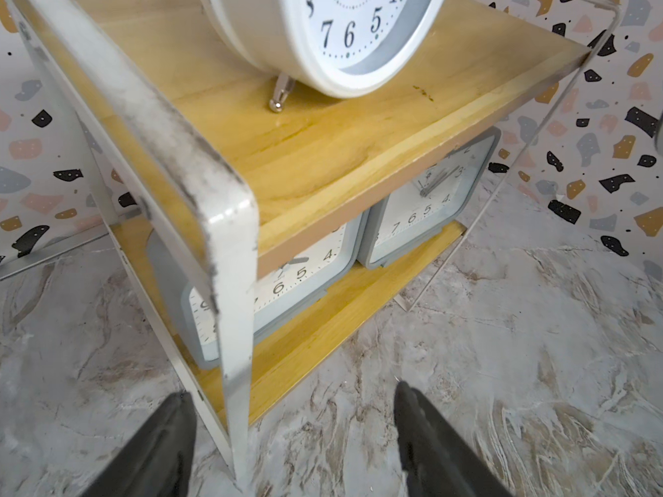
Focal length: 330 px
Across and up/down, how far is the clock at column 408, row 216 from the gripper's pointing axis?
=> 9.7 centimetres to the right, 4.1 centimetres down.
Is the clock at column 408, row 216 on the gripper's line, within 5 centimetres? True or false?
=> False.
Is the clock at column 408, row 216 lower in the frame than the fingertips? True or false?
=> False.
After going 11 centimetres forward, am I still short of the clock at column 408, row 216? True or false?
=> True.
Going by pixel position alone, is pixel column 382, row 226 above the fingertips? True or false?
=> True.
